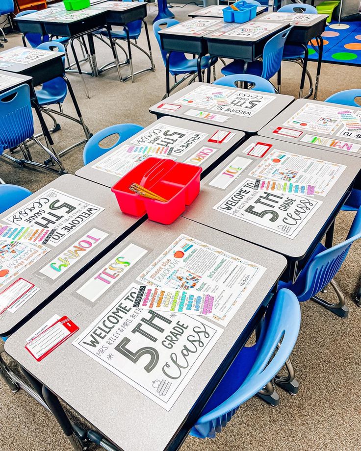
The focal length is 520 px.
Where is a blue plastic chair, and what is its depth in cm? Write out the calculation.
Location: (253, 364)
Edge pixels: (202, 437), (297, 303)
Size in pixels = √((297 − 202)² + (437 − 303)²) = 164 px
Actual size ≈ 37.5 cm
Depth = focal length × actual size ÷ size in pixels = 520 × 37.5 ÷ 164 = 118.9 cm
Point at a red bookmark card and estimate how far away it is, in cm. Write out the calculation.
Location: (51, 338)
Edge pixels: (30, 353), (72, 322)
Size in pixels = √((72 − 30)² + (353 − 322)²) = 52 px
Actual size ≈ 11.9 cm
Depth = focal length × actual size ÷ size in pixels = 520 × 11.9 ÷ 52 = 119.0 cm
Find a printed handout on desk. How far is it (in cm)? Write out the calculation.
Location: (149, 347)
Edge pixels: (83, 331), (202, 361)
Size in pixels = √((202 − 83)² + (361 − 331)²) = 123 px
Actual size ≈ 26.7 cm
Depth = focal length × actual size ÷ size in pixels = 520 × 26.7 ÷ 123 = 112.9 cm
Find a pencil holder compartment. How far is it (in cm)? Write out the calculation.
Location: (161, 185)
Edge pixels: (116, 198), (199, 180)
Size in pixels = √((199 − 116)² + (198 − 180)²) = 85 px
Actual size ≈ 24.5 cm
Depth = focal length × actual size ÷ size in pixels = 520 × 24.5 ÷ 85 = 149.9 cm
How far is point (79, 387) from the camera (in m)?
1.082
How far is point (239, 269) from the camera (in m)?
1.271
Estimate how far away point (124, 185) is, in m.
1.510
